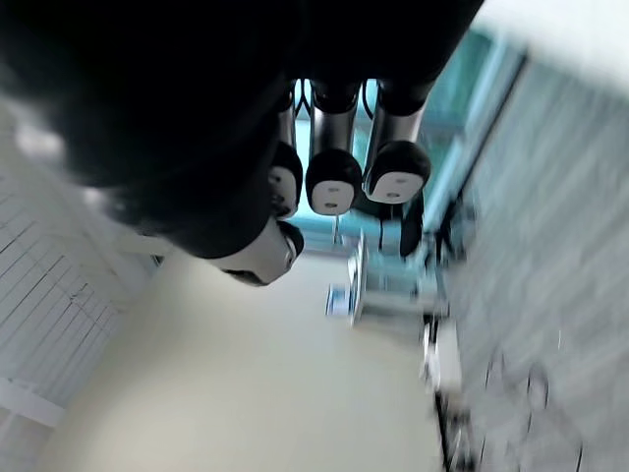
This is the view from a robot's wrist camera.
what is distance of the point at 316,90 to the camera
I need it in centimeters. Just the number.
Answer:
11.7
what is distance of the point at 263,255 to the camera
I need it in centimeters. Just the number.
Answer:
9.4
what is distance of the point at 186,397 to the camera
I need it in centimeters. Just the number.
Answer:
175.1
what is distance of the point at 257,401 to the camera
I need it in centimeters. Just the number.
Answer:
178.2
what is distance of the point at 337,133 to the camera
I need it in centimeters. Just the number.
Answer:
12.8
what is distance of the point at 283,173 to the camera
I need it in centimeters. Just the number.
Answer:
11.5
